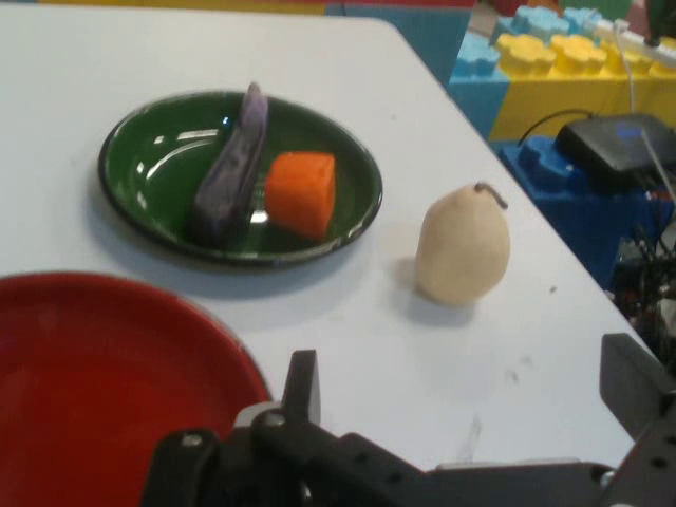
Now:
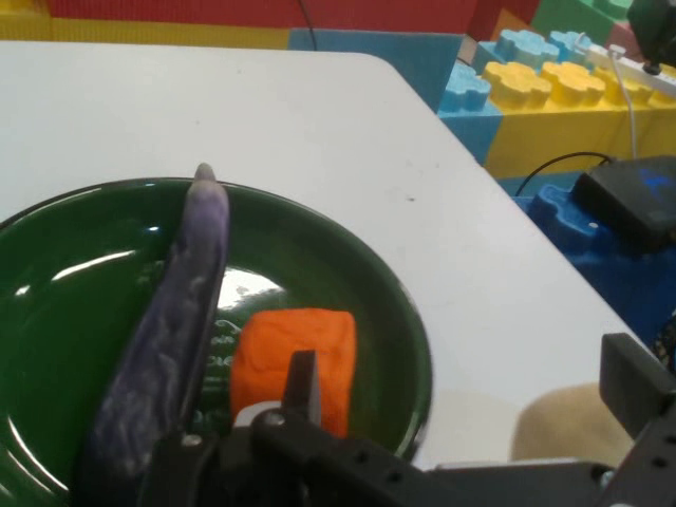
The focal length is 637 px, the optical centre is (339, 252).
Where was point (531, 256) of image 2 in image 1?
[473, 156]
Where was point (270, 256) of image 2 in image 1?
[293, 142]
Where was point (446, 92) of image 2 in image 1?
[458, 59]
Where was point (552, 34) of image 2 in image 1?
[566, 10]
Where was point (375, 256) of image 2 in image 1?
[357, 140]
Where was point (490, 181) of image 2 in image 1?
[454, 109]
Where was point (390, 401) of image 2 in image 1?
[356, 214]
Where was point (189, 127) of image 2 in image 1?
[244, 66]
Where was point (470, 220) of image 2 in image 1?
[434, 132]
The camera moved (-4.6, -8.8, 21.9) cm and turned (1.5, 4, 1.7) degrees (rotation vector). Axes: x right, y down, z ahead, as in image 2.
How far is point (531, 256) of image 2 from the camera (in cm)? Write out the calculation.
In image 1: (473, 156)
Lens distortion: small
Without the rotation = (473, 156) rotated by (-1.5, -4, -1.7) degrees = (424, 171)
Parallax in x = 424 - 531 = -107 px
Pixels from centre = 424 - 339 = 85 px
Depth = (focal length * move right - pixels from centre * move ahead) / parallax = (637 * (-4.6) - 85 * 21.9) / (-107) = (-2930.2 - 1861.5) / (-107) = -4791.7 / (-107) = 44.8 cm
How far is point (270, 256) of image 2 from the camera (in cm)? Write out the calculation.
In image 1: (293, 142)
Lens distortion: small
Without the rotation = (293, 142) rotated by (-1.5, -4, -1.7) degrees = (245, 160)
Parallax in y = 160 - 256 = -96 px
Pixels from centre = 160 - 252 = -92 px
Depth = (focal length * move down - pixels from centre * move ahead) / parallax = (637 * (-8.8) - (-92) * 21.9) / (-96) = (-5605.6 - (-2014.8)) / (-96) = -3590.8 / (-96) = 37.4 cm
